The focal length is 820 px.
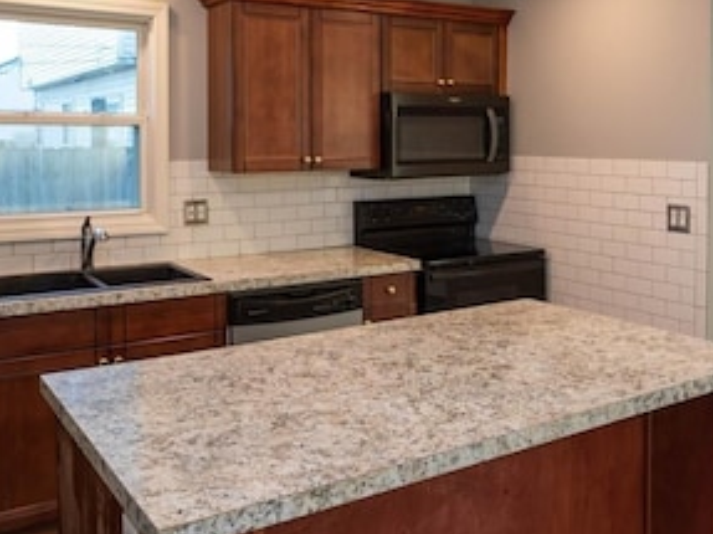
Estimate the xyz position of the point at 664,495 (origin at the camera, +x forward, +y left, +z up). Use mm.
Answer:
(2158, -798, -583)

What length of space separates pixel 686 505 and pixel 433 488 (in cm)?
71

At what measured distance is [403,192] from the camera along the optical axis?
4.49 metres

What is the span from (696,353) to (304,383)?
0.97 meters

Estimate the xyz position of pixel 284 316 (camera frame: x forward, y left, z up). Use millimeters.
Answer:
(3478, 291, -194)

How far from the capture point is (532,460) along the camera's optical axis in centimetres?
199

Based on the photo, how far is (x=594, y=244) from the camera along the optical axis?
3900 mm

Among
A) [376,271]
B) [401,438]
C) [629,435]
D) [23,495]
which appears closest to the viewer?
[401,438]

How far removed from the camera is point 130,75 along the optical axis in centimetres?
373

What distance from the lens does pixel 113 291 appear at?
312cm

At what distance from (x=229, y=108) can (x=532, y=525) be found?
2371 mm

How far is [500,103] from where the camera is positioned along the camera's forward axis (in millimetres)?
4206

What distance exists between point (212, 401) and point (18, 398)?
1536 mm

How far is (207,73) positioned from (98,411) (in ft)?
7.96

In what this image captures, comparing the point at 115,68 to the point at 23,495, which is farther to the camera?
the point at 115,68

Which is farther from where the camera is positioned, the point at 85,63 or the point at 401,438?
the point at 85,63

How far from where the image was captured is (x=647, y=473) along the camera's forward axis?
7.19 feet

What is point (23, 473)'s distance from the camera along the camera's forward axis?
3.09m

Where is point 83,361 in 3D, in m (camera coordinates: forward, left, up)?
(3.11, 0.98, -0.33)

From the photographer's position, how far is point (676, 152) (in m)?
3.41

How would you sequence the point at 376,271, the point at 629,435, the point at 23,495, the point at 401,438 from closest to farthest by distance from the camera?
the point at 401,438 < the point at 629,435 < the point at 23,495 < the point at 376,271

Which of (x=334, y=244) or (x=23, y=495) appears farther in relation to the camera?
(x=334, y=244)

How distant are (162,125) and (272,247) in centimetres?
82
